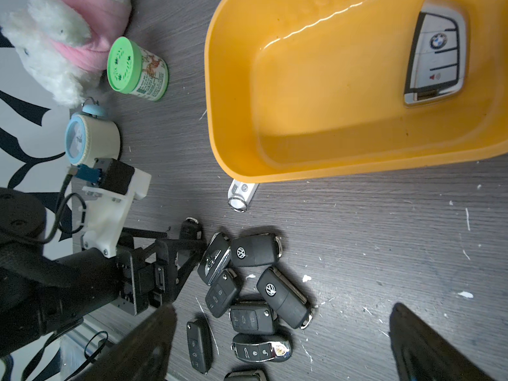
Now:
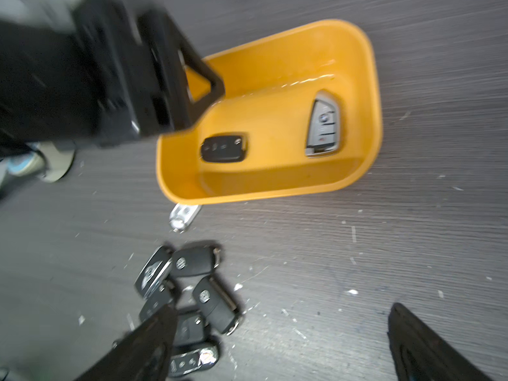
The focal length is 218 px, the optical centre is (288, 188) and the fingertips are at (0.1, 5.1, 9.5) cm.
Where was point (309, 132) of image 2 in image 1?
[412, 66]
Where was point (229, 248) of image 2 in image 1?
[292, 235]
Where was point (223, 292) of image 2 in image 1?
[290, 284]
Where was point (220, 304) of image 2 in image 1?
[289, 297]
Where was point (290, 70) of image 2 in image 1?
out of view
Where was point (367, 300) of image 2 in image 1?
[489, 307]
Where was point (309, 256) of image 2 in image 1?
[398, 247]
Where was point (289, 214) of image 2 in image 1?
[367, 194]
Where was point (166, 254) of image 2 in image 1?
[225, 242]
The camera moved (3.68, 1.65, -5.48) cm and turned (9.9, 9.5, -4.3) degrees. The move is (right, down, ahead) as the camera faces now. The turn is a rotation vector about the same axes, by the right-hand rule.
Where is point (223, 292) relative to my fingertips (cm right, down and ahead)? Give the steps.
In image 1: (290, 284)
Lens distortion: small
Without the rotation = (290, 284) rotated by (-9.9, -9.5, 4.3) degrees = (242, 334)
Disparity in y = 334 - 292 = 42 px
Pixels from centre = 334 - 188 = 146 px
Depth = (focal length × move down - pixels from centre × move ahead) / disparity = (218 × 1.65 - 146 × (-5.48)) / 42 = (359.7 - (-800.08)) / 42 = 1159.78 / 42 = 27.6 cm
Right of the camera ≈ -8.2 cm
Down from the camera ≈ 12.3 cm
From the fingertips = (right, down, depth) - fingertips = (-8.2, 12.3, 27.6) - (0.1, 5.1, 9.5) = (-8.3, 7.2, 18.1) cm
If I closed now, would that point be between the fingertips? no
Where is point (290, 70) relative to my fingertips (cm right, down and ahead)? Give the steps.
In image 1: out of view, so can't triangulate
Estimated depth ≈ 26.9 cm
Right of the camera ≈ 0.2 cm
Down from the camera ≈ -13.6 cm
From the fingertips = (right, down, depth) - fingertips = (0.2, -13.6, 26.9) - (0.1, 5.1, 9.5) = (0.1, -18.7, 17.4) cm
If I closed now, would that point be between the fingertips? no
